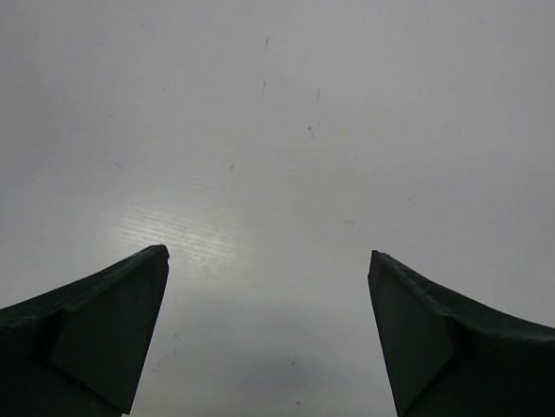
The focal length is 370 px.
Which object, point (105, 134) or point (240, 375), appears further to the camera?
point (105, 134)

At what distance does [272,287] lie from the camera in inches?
15.08

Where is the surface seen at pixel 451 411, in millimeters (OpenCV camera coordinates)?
(38, 44, 78)

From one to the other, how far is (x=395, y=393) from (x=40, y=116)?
41.7 centimetres

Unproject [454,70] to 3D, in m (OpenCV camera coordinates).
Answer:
(0.227, -0.177, 0.472)

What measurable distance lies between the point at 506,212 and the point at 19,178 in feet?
1.77

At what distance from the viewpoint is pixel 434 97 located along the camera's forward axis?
1.508ft

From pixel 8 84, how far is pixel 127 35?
0.431ft

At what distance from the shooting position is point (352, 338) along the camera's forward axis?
385mm

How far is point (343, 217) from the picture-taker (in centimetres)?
41.0

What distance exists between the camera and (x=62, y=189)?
37.0 cm

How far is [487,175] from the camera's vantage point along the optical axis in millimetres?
449

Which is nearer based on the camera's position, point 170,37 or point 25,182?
point 25,182

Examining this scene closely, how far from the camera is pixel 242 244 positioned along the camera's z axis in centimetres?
38.7

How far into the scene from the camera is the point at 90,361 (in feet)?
0.30

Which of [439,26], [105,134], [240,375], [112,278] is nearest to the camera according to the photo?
[112,278]

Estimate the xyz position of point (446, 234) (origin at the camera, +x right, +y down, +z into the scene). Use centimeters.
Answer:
(19.5, 3.0, 42.5)

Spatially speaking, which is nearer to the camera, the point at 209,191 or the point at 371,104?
the point at 209,191

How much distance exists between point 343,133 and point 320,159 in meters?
0.04

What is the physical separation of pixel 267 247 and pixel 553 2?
0.54m

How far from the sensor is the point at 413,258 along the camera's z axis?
413 millimetres

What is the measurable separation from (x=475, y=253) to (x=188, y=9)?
437 millimetres

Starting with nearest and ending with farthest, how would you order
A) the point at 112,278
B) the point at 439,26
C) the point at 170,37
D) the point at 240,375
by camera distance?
the point at 112,278
the point at 240,375
the point at 170,37
the point at 439,26
